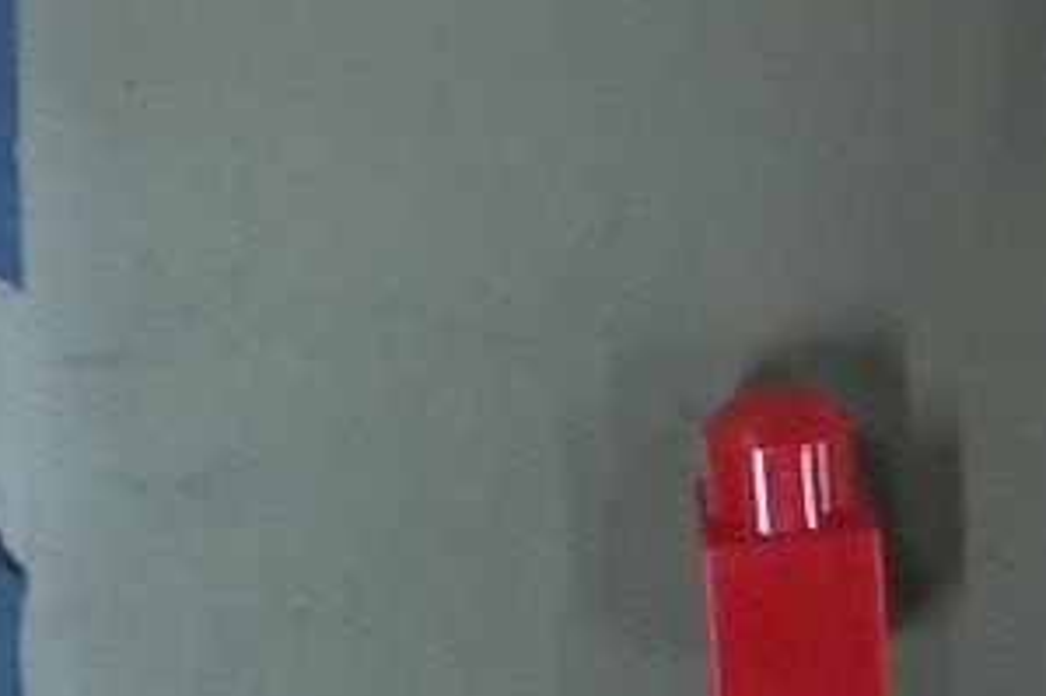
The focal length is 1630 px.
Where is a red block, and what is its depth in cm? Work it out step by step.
Location: (792, 543)
Edge pixels: (706, 566), (880, 554)
Span in the image = √((880 − 706)² + (566 − 554)²) = 174 px
True span ≈ 3.0 cm
Distance = focal length × true span ÷ span in the image = 1630 × 3.0 ÷ 174 = 28.1 cm
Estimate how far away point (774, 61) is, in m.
0.293
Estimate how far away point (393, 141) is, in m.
0.297
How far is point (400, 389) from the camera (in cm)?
30.6
